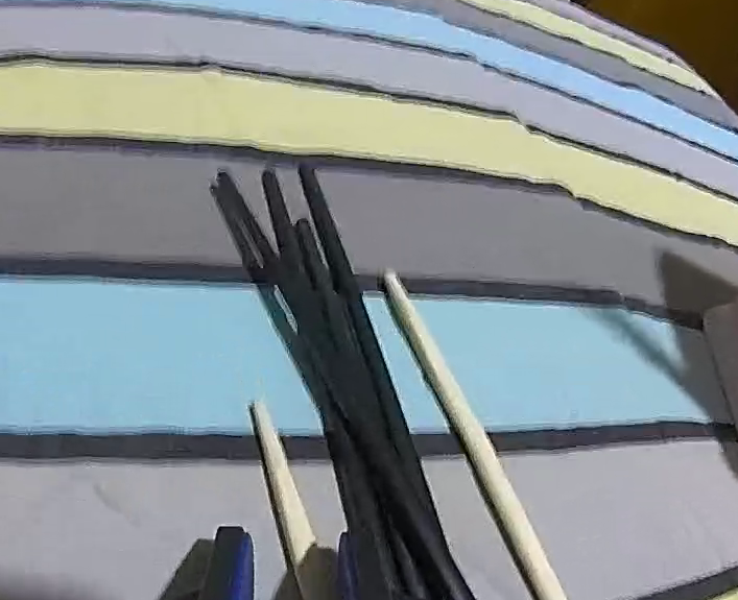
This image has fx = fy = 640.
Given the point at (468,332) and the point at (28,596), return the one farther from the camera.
point at (468,332)

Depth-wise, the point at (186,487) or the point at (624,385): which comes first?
point at (186,487)

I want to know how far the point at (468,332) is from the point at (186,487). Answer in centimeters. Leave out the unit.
9.3

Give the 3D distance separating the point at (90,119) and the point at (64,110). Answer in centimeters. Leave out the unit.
1.0

